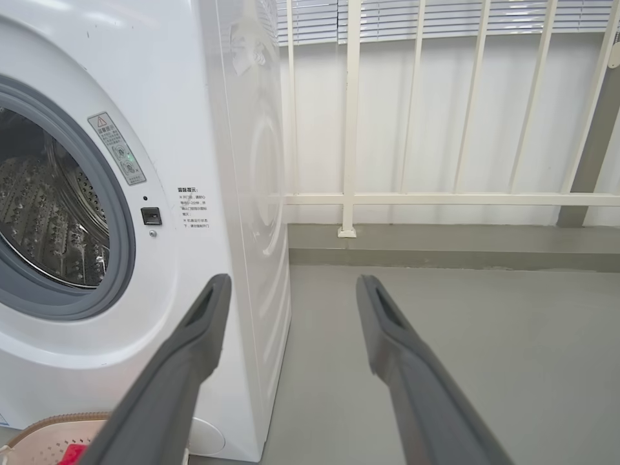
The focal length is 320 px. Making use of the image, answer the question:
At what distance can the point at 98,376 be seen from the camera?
1.439 feet

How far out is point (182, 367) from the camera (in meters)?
0.07

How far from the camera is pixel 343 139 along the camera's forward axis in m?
1.12

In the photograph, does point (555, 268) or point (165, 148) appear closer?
point (165, 148)

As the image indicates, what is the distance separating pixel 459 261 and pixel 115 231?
1.09m

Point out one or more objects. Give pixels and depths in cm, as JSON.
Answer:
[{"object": "pale railing", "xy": [451, 193], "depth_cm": 114.5}]

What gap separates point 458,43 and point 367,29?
0.29 metres

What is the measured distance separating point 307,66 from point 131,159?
0.87 metres

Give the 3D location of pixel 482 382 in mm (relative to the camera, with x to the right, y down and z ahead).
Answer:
(362, 315, 690)

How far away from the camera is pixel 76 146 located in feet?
1.05

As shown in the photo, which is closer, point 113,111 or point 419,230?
point 113,111

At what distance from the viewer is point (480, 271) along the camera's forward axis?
1.12 meters

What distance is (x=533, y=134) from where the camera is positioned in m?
1.12

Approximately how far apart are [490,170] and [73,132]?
1234mm

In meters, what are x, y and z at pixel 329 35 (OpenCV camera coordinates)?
(0.060, -0.622, 0.989)

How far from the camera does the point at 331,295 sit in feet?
3.20

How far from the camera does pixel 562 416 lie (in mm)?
606

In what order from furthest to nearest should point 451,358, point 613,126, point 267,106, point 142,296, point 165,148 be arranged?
point 613,126 > point 451,358 > point 267,106 > point 142,296 > point 165,148
